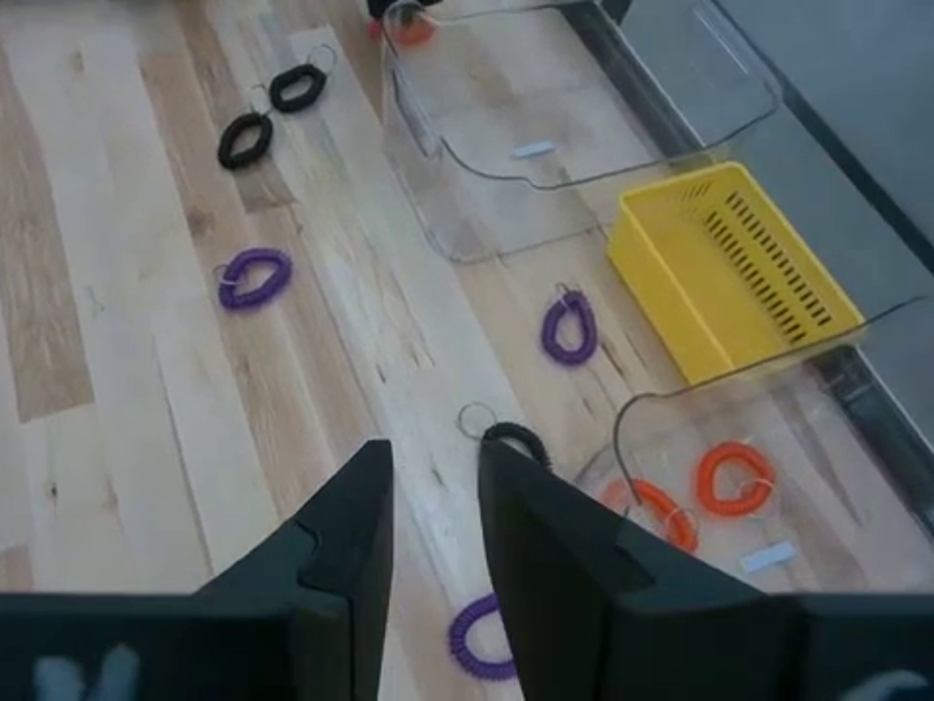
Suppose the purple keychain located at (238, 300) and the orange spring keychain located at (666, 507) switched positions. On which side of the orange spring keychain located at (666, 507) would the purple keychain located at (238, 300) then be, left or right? right
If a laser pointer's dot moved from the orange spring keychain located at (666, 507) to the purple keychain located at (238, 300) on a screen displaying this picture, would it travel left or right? left
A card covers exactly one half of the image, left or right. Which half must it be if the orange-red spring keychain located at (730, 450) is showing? left
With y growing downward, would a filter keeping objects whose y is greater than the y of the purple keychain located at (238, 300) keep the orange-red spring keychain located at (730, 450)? yes
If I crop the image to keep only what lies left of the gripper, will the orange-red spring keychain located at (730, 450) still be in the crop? no
